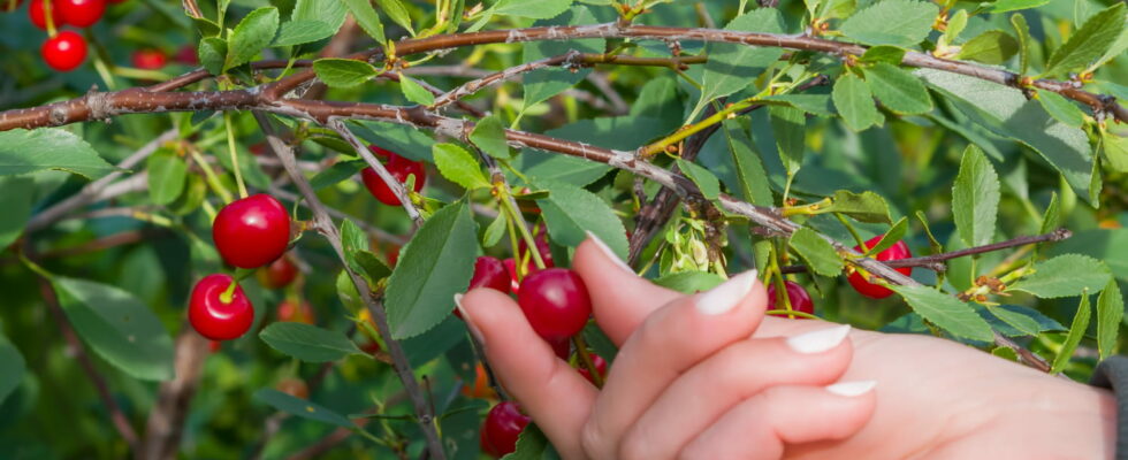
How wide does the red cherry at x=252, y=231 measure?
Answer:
Roughly 2.1 cm.
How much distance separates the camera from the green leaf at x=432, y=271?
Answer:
It's about 39.6 cm away.
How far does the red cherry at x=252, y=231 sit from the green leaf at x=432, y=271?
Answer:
My estimate is 6.9 cm.
